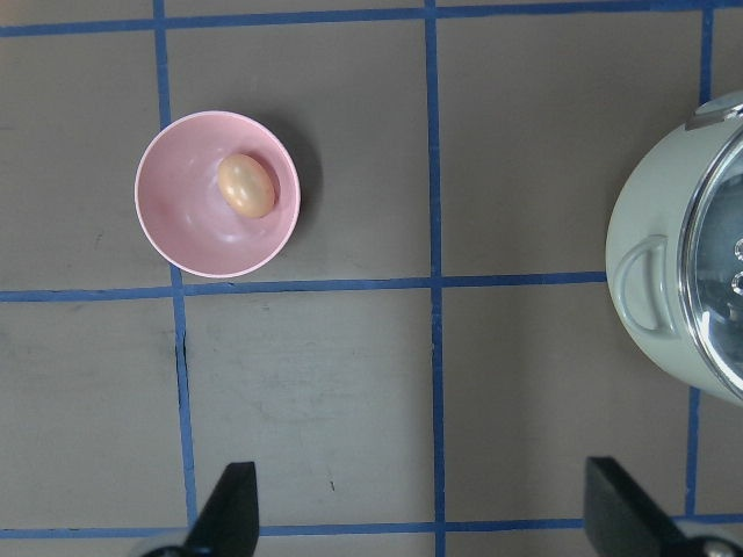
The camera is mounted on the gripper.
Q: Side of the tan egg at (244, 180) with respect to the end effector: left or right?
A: For the tan egg at (244, 180), it's left.
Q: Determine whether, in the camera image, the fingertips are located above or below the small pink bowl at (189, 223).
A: In the camera image, the fingertips are below the small pink bowl at (189, 223).
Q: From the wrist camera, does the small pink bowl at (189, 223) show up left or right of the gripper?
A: Left, no doubt.
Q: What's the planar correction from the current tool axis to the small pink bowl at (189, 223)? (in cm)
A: You'd move 17.9 centimetres left and 7.2 centimetres up.
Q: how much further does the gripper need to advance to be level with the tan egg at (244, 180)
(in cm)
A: It's 30.7 centimetres.
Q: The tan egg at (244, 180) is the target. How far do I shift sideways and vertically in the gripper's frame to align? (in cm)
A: Shift 12.5 centimetres left and 10.8 centimetres up.
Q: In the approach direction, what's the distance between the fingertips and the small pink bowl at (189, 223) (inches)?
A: 12.9 inches ahead.
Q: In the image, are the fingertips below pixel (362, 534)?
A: No.
